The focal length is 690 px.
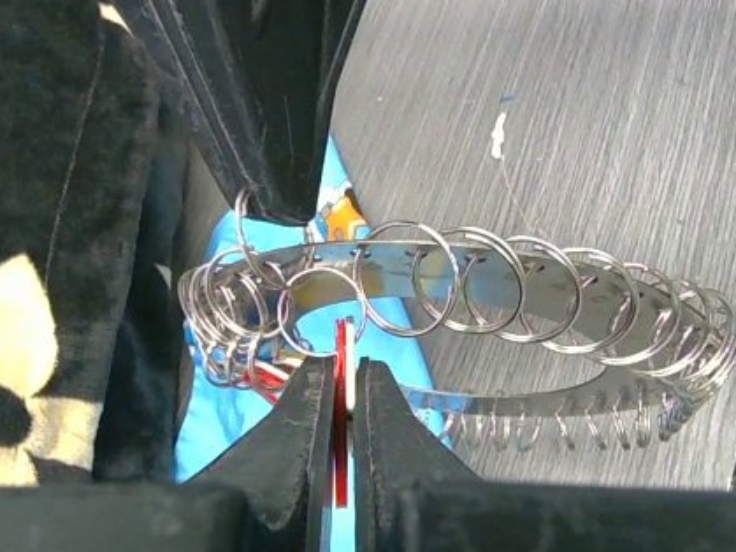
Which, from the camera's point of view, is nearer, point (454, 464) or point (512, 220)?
point (454, 464)

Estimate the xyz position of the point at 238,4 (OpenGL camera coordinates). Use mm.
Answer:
(-21, 45, -113)

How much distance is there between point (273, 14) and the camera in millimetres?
122

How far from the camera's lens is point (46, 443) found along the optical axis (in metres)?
0.306

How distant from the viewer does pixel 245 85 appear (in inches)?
4.62

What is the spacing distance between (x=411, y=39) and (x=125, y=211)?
0.753 feet

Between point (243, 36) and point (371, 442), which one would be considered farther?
point (243, 36)

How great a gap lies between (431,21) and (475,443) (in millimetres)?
289

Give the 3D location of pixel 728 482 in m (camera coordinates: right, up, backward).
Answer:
(0.145, -0.083, -0.278)

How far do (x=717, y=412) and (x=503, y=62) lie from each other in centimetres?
24.1

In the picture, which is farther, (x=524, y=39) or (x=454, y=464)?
(x=524, y=39)

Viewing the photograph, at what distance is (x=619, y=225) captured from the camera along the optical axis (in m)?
0.347

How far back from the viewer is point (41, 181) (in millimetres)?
334

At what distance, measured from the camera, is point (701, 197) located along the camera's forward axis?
13.27 inches

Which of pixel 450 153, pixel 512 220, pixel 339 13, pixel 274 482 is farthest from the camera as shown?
pixel 450 153

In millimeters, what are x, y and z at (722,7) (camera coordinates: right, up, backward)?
(194, 146, -382)

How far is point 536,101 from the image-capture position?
403 millimetres

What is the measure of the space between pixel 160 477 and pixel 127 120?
19.3 cm

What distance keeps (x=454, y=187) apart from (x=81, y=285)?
20.8cm

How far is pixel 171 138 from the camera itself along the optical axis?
0.447 meters

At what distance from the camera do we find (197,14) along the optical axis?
111mm

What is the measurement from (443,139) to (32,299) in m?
0.244

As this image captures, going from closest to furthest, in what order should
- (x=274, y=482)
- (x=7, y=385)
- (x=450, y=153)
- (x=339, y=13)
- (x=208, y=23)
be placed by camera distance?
1. (x=274, y=482)
2. (x=208, y=23)
3. (x=339, y=13)
4. (x=7, y=385)
5. (x=450, y=153)
